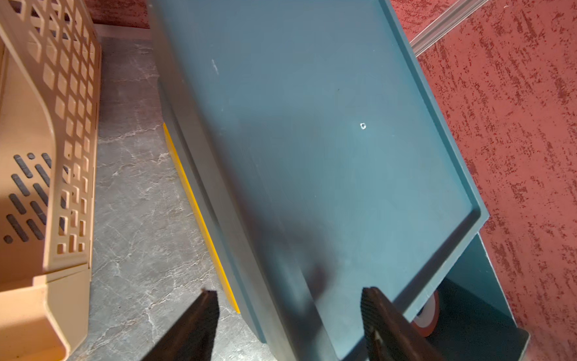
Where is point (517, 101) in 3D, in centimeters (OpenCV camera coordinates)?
(49.7, -16.1, 46.7)

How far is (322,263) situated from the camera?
0.108 metres

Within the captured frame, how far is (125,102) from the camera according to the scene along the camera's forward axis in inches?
11.20

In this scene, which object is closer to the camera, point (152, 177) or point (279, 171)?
point (279, 171)

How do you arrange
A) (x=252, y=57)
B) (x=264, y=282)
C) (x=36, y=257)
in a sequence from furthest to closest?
(x=36, y=257) > (x=252, y=57) > (x=264, y=282)

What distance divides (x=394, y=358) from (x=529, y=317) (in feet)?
2.464

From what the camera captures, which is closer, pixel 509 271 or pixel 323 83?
pixel 323 83

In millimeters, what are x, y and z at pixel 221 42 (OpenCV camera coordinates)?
(-34, -65, 110)

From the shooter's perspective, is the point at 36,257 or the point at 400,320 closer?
the point at 400,320

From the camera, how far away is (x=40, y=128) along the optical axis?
9.52 inches

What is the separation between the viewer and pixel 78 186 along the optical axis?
21.5cm

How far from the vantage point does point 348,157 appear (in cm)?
13.2

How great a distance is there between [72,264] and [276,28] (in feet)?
0.821

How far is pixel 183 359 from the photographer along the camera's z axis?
2.67 inches

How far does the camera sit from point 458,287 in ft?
0.719

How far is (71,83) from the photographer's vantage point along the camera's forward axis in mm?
206

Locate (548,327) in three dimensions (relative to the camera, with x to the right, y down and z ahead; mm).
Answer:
(592, 313, 502)

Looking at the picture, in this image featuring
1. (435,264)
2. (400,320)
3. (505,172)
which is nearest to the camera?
(400,320)

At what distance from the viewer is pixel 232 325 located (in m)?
0.285

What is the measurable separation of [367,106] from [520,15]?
57.6 cm

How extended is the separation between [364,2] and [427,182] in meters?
0.143

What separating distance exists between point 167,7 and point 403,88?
0.165 metres

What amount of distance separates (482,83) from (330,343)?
66.6 cm
